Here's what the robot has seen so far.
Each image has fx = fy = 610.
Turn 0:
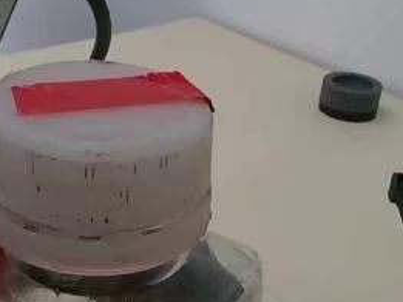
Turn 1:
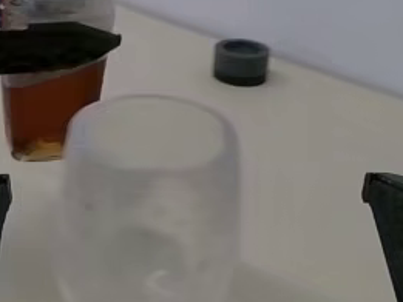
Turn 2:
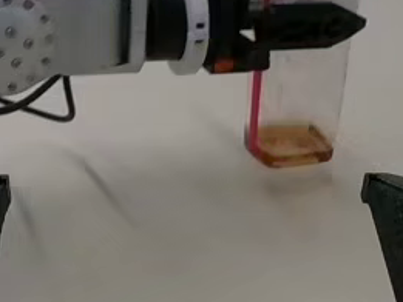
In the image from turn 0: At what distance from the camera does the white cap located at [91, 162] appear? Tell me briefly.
That's 86 millimetres.
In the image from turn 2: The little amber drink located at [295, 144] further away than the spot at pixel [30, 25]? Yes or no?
Yes
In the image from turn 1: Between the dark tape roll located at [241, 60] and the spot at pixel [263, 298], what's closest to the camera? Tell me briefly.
The spot at pixel [263, 298] is nearer.
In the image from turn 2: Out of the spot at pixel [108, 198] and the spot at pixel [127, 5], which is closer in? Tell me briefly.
The spot at pixel [127, 5], I think.
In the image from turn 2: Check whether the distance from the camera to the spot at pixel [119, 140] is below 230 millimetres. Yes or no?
No
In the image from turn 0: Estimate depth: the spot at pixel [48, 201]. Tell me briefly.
Maybe 89 millimetres.
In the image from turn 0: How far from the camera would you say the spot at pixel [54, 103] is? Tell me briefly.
The spot at pixel [54, 103] sits about 95 millimetres away.
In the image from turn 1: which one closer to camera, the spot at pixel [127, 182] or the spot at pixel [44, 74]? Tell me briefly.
I'd say the spot at pixel [127, 182].
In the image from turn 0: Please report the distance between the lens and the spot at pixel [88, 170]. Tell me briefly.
Around 86 millimetres.
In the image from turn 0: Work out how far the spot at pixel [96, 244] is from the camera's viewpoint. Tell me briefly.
About 92 millimetres from the camera.
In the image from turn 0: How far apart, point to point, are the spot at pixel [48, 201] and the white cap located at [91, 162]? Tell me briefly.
About 10 millimetres apart.
